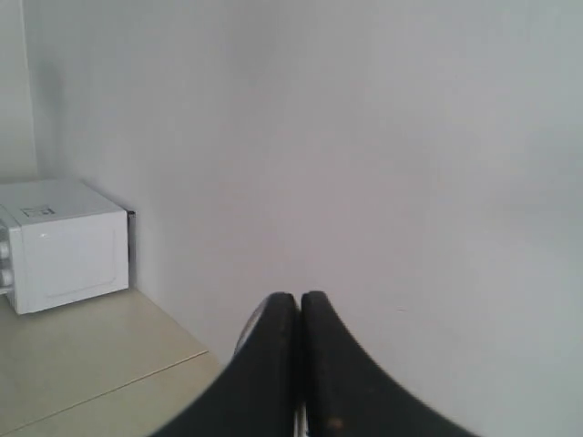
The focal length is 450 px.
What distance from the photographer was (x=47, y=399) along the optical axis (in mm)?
928

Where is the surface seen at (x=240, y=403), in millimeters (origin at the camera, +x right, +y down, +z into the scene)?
(-8, 31, 70)

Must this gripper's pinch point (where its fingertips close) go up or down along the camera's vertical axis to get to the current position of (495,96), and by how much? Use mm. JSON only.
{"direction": "up", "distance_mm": 150}

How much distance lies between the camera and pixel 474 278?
0.557 metres

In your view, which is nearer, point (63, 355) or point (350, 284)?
point (350, 284)

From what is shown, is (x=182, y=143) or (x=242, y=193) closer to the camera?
(x=242, y=193)

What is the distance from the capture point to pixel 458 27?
52.6 cm

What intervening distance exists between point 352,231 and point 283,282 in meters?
0.216

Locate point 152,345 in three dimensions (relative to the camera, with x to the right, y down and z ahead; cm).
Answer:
(-34.3, 36.1, 113.0)

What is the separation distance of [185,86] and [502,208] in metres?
0.722

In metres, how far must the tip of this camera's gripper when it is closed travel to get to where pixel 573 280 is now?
0.464

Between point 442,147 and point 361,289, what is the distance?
0.260m

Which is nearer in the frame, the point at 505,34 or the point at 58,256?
the point at 505,34

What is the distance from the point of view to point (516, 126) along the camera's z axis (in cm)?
49.4

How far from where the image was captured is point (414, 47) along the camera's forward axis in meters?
0.570

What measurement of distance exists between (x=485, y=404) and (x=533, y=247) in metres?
0.220

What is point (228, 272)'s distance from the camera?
99.3 cm

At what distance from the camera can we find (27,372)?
1003mm

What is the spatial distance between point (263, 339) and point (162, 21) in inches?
41.85

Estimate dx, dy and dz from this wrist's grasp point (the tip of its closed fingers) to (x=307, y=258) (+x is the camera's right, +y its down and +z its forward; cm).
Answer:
(2.9, 6.6, 66.7)

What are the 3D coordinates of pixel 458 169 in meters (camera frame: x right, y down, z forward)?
(0.206, -0.038, 0.551)

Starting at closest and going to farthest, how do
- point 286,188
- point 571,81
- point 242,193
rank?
1. point 571,81
2. point 286,188
3. point 242,193

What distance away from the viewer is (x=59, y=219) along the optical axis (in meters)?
1.218

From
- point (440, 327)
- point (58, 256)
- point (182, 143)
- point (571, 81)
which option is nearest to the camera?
point (571, 81)

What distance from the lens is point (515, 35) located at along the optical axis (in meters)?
0.483

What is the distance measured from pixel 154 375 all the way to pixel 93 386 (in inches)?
4.96

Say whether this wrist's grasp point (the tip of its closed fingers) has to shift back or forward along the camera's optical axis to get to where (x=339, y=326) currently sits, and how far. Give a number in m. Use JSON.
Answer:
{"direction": "back", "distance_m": 0.024}
